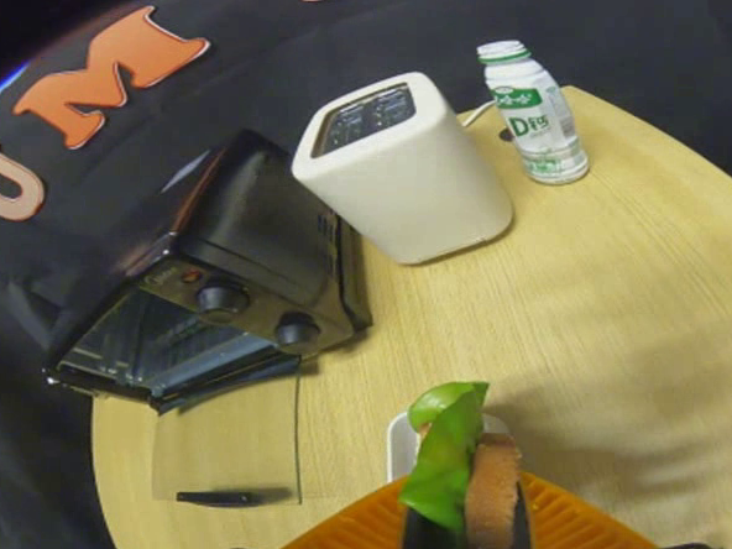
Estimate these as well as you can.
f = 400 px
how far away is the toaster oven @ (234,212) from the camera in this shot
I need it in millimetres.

293

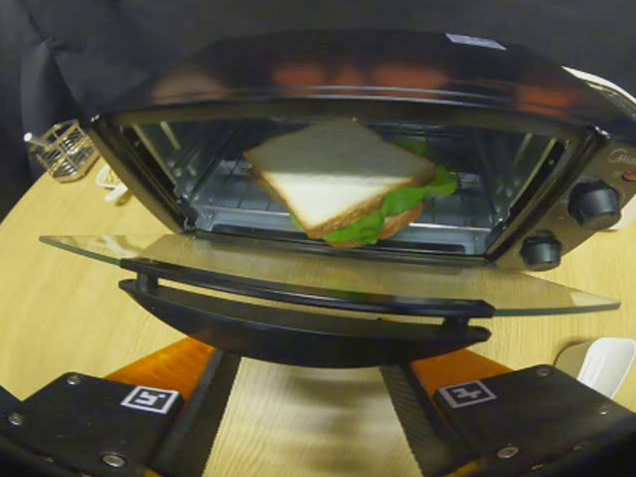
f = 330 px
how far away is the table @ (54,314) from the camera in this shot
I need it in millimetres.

305

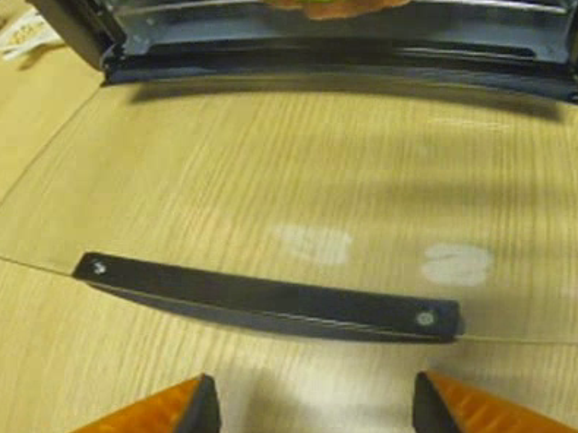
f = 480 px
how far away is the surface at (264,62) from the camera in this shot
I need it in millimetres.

267

